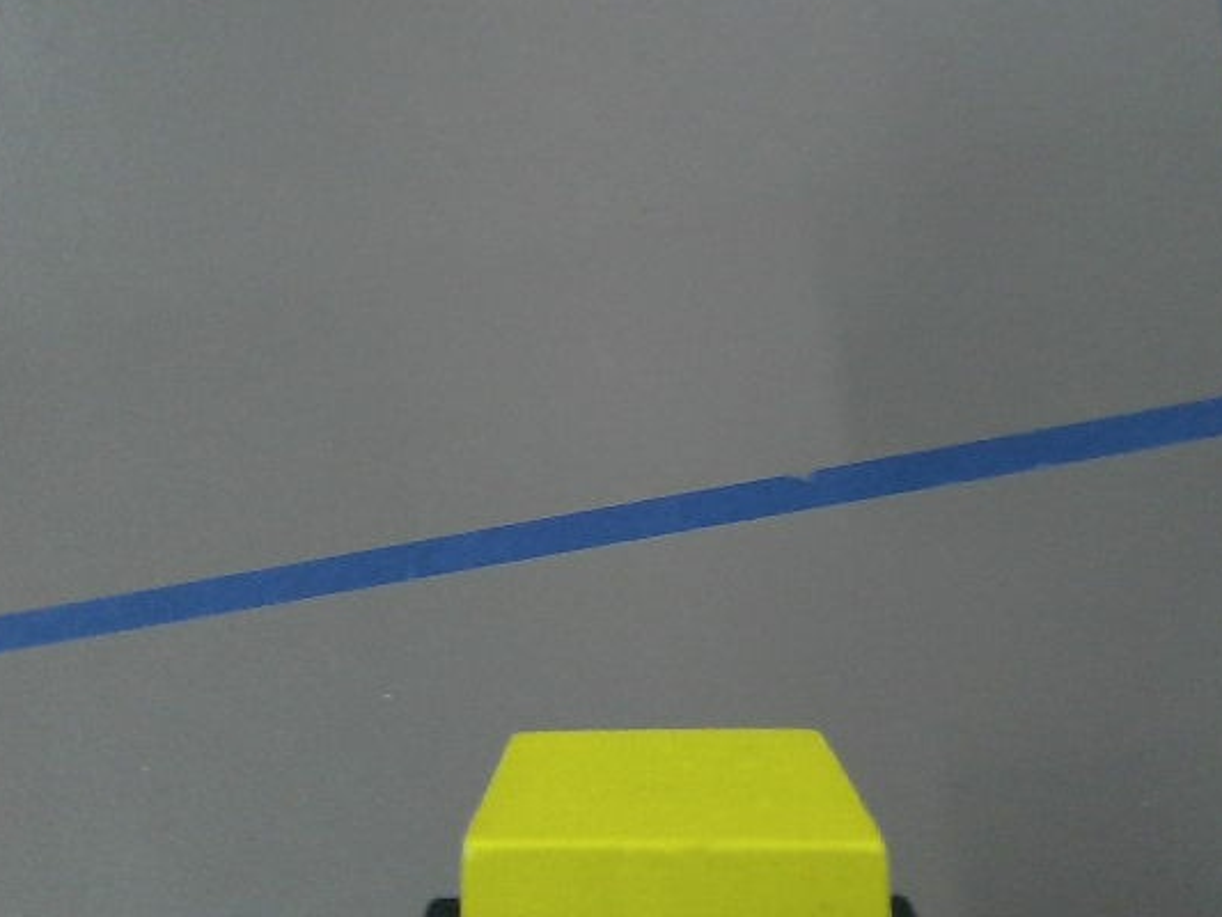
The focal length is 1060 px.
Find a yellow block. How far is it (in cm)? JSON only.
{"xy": [599, 824], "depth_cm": 14.4}
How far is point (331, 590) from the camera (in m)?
0.325
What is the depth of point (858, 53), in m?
0.320
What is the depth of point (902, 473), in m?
0.316
